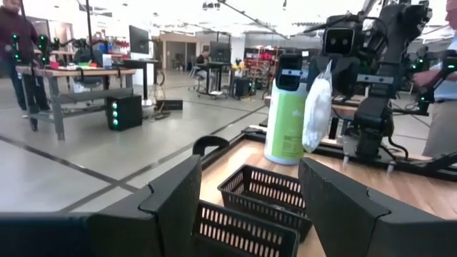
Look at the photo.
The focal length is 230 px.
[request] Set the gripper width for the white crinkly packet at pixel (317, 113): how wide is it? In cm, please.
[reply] About 3.3 cm
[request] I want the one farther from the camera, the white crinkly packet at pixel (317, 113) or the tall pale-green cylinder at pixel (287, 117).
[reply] The tall pale-green cylinder
